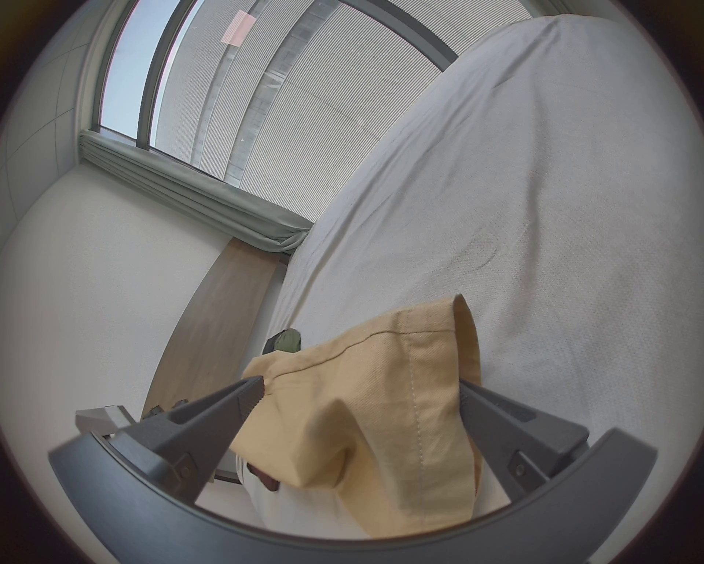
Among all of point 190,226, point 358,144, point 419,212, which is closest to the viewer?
point 419,212

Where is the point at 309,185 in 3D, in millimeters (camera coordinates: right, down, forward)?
(-276, -630, 1150)

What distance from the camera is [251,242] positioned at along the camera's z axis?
123.2 centimetres

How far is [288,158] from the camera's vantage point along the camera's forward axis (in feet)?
3.337

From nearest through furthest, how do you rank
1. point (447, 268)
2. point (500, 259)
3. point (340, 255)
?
point (500, 259) < point (447, 268) < point (340, 255)

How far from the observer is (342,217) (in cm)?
71.2

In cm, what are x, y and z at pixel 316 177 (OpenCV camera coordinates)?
(-22.4, -66.5, 111.1)

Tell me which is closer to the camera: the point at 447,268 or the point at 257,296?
the point at 447,268

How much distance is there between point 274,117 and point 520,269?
1.310m

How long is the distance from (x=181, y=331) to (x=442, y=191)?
1.195 meters

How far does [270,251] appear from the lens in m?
1.281

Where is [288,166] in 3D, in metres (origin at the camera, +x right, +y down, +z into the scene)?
(-0.397, -0.730, 1.050)

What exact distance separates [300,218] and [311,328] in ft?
3.341

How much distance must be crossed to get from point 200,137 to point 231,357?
140.0 cm

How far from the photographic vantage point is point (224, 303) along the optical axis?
97.1 centimetres

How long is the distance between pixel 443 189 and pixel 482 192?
3.00 inches

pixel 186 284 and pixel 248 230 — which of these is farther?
pixel 248 230

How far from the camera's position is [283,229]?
1.252 m

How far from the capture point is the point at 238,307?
1017 mm

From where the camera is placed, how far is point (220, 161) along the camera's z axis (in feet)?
3.240

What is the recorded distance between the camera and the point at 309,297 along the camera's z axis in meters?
0.589

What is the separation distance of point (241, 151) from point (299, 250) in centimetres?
77.3

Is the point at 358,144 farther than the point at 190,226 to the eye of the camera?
No
